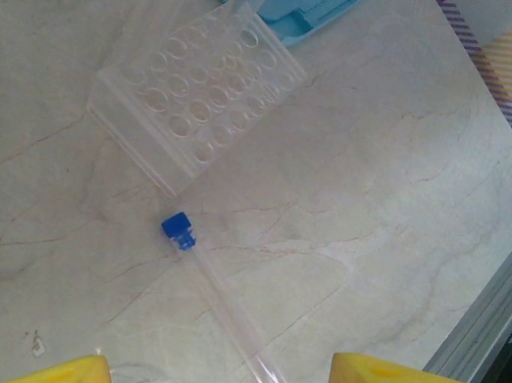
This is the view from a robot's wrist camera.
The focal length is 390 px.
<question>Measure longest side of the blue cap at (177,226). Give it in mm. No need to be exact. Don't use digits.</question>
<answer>twenty-two millimetres</answer>
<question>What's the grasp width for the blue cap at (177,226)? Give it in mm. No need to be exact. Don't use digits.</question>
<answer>fourteen millimetres</answer>
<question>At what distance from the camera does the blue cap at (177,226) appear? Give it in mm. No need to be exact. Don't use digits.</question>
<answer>two hundred twenty-two millimetres</answer>
